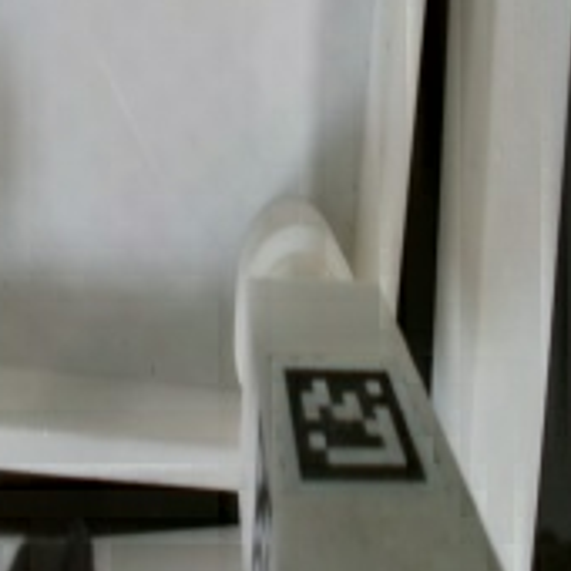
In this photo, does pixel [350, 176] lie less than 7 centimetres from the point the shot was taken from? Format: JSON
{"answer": false}
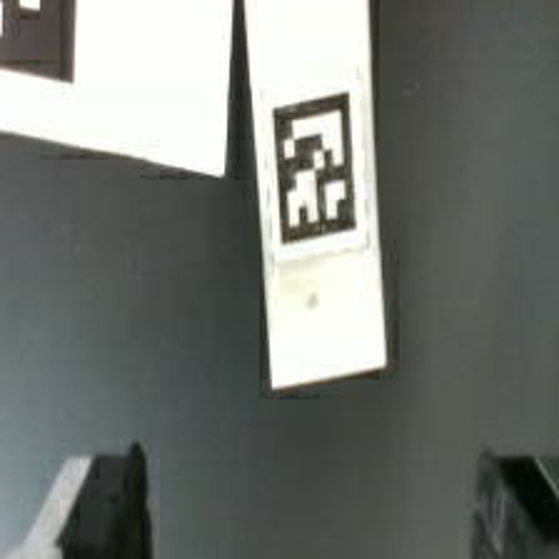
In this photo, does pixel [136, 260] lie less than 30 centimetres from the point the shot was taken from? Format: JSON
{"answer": true}
